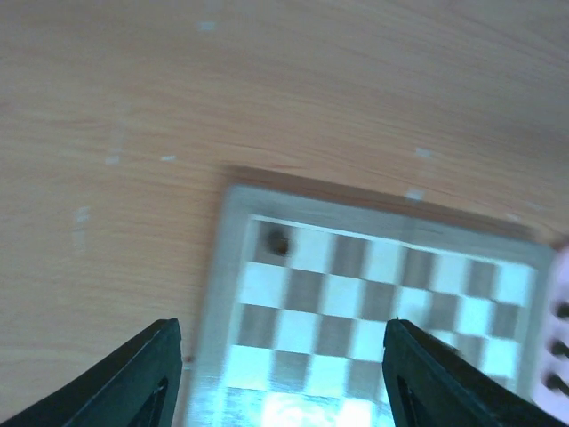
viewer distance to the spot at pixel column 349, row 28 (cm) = 29
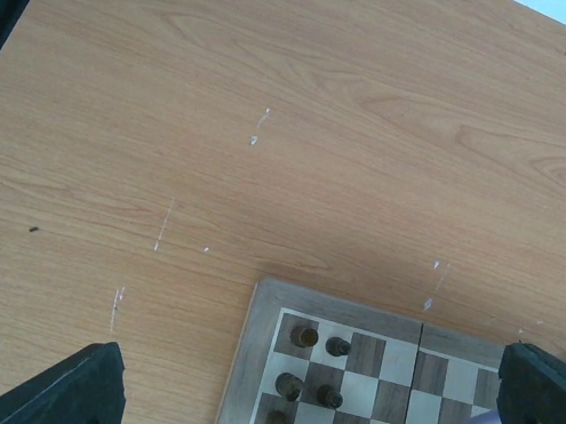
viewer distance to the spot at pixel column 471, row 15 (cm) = 49
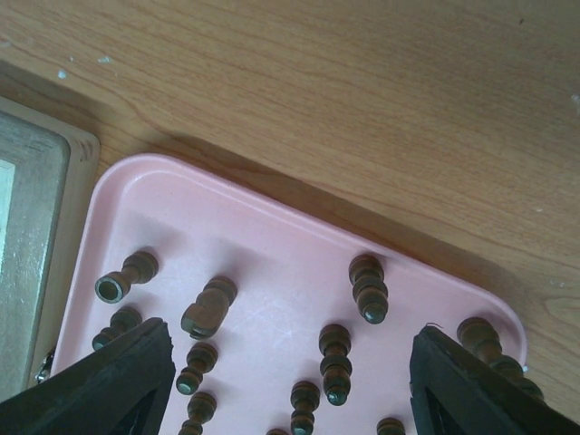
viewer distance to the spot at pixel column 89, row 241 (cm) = 18
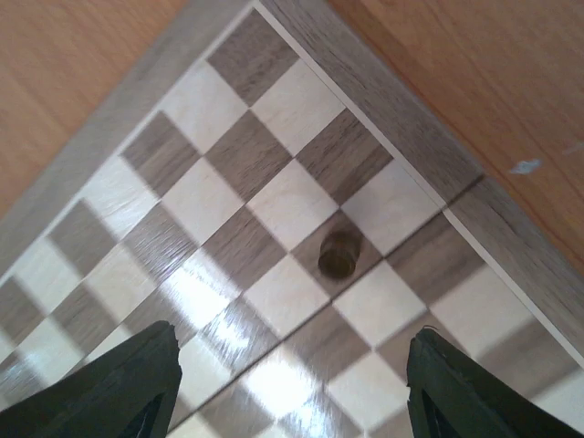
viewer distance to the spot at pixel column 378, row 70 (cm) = 15
